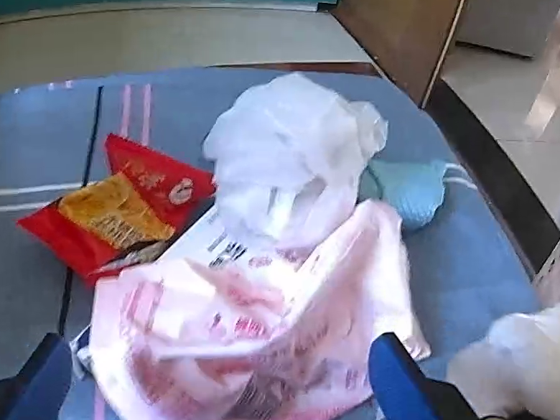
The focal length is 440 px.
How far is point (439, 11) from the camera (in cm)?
96.3
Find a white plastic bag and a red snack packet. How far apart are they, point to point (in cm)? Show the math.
White plastic bag: pixel (290, 148), depth ≈ 16.8 cm
Red snack packet: pixel (118, 222), depth ≈ 21.3 cm
Offset across the image ≈ 8.2 cm
Depth offset = 21.3 - 16.8 = 4.5 cm
Total distance = sqrt(offset across the image^2 + depth offset^2) = sqrt(8.2^2 + 4.5^2) = 9.4 cm
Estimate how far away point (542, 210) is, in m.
0.912
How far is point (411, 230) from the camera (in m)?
0.239
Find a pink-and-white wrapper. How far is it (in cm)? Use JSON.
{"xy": [218, 345], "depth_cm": 13.6}
